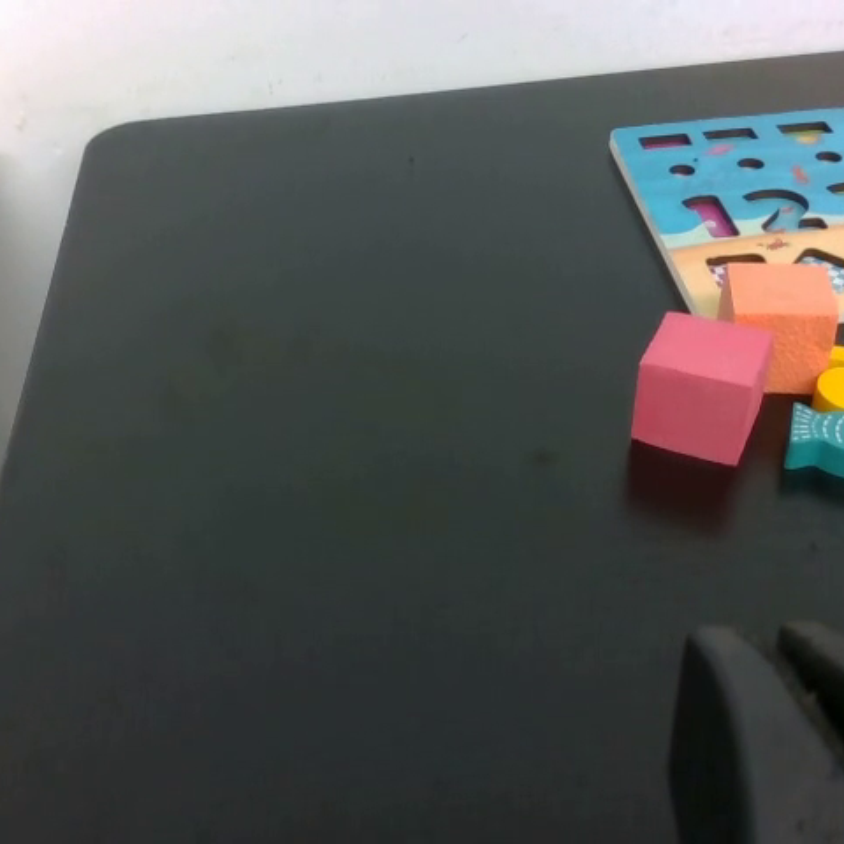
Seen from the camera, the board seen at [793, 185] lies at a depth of 448 mm.
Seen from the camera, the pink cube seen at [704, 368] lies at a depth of 321 mm.
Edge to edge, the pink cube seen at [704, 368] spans 37 mm.
